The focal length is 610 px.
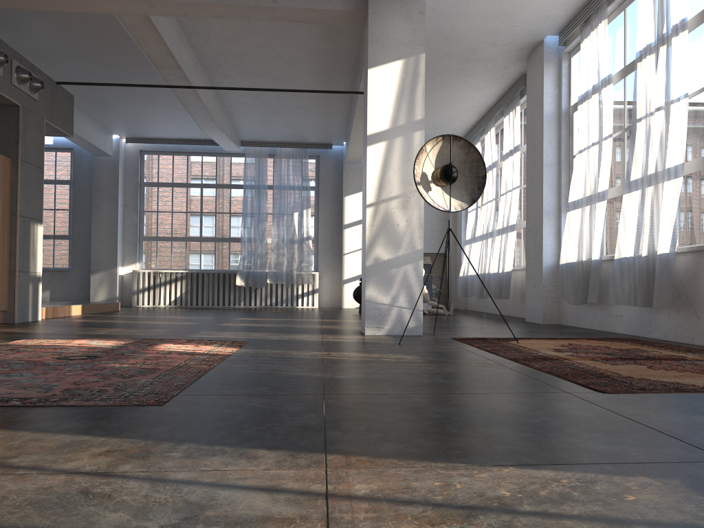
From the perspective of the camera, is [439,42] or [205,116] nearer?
[439,42]

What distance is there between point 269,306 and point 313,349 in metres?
10.1

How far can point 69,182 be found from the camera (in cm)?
1441

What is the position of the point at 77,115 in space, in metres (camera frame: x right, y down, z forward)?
(-5.93, -3.20, 12.01)

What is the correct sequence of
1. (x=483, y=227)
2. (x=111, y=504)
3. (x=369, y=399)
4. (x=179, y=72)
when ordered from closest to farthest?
1. (x=111, y=504)
2. (x=369, y=399)
3. (x=179, y=72)
4. (x=483, y=227)

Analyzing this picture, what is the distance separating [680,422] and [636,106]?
16.5 feet

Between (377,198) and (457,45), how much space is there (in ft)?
12.4

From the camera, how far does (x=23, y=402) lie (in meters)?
2.39

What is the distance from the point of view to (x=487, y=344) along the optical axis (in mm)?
5152

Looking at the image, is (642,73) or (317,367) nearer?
(317,367)

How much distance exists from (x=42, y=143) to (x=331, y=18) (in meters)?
4.47

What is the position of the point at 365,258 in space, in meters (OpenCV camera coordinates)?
(-0.13, -0.19, 6.18)

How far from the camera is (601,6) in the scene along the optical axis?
23.6ft

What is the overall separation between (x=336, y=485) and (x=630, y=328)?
5.78m

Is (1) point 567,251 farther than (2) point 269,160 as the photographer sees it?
No

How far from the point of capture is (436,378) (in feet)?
10.4

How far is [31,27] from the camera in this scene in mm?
8269

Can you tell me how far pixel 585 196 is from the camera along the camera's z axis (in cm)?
754

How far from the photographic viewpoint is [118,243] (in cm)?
1423

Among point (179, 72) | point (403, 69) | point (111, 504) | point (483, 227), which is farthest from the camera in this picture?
point (483, 227)

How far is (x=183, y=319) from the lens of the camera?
8816mm

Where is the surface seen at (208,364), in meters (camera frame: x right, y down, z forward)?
(-1.01, 0.52, 3.63)

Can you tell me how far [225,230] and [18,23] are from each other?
7060 mm
